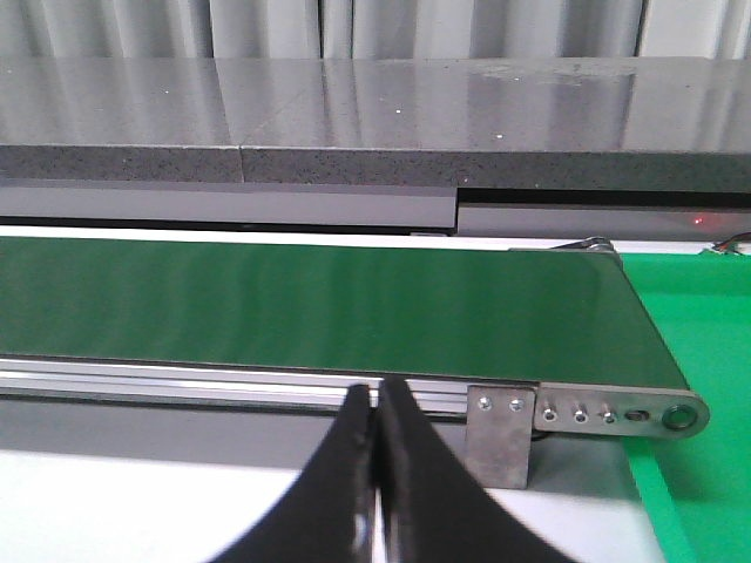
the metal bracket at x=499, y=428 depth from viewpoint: 29.2 cm
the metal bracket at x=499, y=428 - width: 3.3 cm
